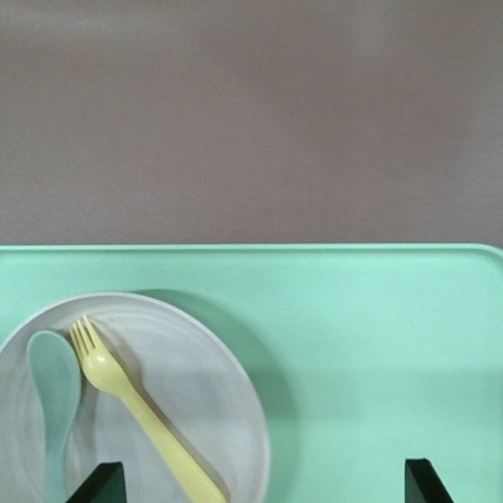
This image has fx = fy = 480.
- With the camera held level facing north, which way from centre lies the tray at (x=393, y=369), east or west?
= east
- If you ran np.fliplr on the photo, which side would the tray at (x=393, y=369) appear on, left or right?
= left
